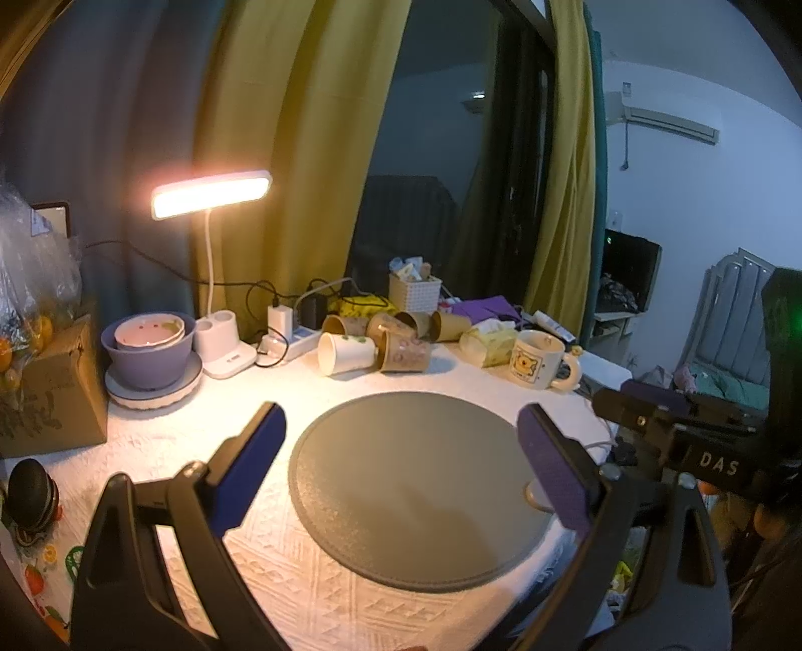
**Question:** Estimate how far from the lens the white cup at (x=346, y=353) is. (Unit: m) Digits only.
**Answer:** 0.488

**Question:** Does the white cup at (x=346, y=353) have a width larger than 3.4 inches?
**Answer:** No

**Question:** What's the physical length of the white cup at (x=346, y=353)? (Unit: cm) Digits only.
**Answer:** 10.7

